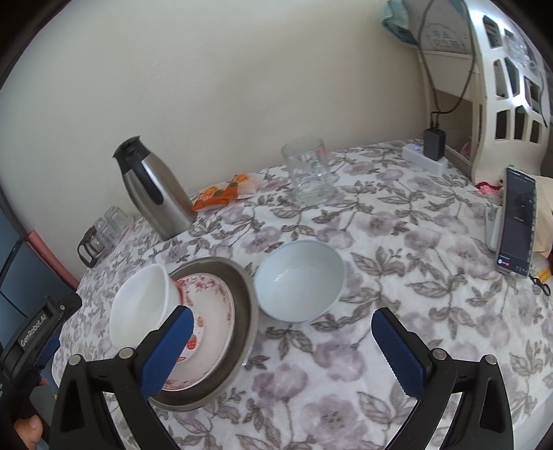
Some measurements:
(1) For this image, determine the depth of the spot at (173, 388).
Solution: Maybe 17.1 cm.
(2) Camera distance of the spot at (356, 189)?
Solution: Estimated at 40.0 cm.
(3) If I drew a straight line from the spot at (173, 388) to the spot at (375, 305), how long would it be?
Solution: It's about 26.7 cm.
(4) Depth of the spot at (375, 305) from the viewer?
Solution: The depth is 23.4 cm.
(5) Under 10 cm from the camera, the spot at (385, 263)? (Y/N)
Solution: N
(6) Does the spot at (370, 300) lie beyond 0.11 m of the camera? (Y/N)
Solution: Y
